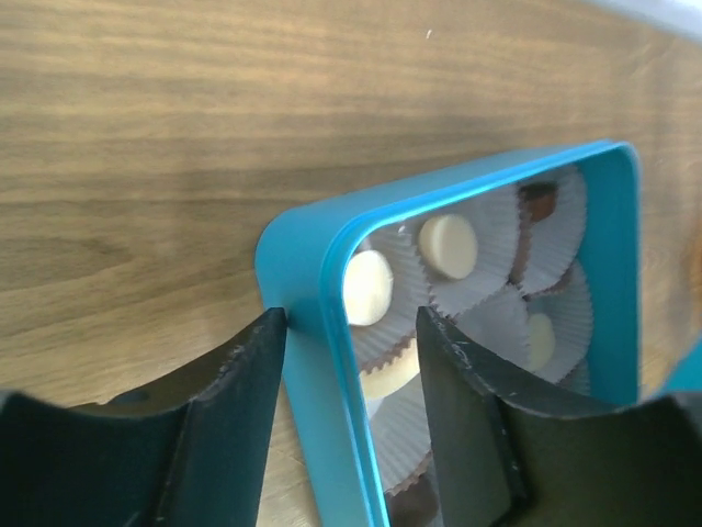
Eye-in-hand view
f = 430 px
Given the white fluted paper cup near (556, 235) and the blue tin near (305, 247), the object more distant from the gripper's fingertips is the white fluted paper cup.
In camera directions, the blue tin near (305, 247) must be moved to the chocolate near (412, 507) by 4.2 cm right, 11.7 cm down and 6.5 cm forward.
